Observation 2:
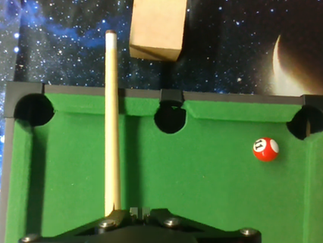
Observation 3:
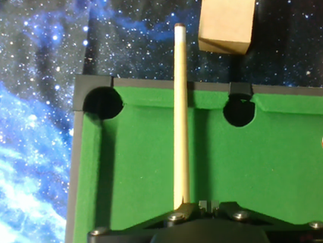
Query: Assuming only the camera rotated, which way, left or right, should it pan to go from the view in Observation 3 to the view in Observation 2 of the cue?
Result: right
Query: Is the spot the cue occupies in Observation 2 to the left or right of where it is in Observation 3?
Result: left
